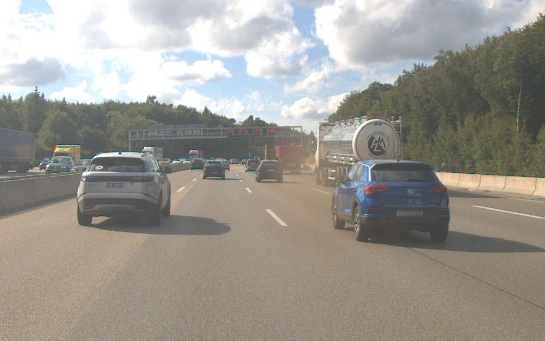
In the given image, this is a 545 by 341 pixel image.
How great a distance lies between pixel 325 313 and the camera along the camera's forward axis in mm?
7661

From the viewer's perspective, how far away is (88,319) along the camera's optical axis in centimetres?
713

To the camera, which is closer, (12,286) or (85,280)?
(12,286)

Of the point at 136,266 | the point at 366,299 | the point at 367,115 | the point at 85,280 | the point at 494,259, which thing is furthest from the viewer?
the point at 367,115

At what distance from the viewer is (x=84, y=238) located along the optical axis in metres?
14.2

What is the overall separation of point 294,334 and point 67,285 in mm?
3616

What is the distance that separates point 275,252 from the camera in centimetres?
1260

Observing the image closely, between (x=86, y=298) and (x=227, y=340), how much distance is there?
236cm

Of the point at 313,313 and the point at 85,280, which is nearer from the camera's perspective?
the point at 313,313

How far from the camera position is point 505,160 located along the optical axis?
260 feet

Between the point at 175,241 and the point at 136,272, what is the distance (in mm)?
3881

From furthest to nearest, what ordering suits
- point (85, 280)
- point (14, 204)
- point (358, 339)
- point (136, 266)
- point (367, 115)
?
1. point (367, 115)
2. point (14, 204)
3. point (136, 266)
4. point (85, 280)
5. point (358, 339)

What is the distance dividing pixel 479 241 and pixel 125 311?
9219 mm

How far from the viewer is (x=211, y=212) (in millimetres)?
21604

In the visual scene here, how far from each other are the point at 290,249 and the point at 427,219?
2399mm

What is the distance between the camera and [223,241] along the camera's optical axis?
14.2 meters

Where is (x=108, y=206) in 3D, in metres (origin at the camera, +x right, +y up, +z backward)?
(-3.31, -0.68, -14.83)

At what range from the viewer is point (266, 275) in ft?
33.0

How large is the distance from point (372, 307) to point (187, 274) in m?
3.00

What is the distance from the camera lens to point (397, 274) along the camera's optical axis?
10.4m

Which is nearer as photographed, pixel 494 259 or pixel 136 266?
pixel 136 266

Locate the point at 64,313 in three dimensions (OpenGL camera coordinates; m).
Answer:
(-2.10, -1.37, -7.42)

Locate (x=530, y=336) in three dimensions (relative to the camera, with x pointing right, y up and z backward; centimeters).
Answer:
(228, -140, -677)
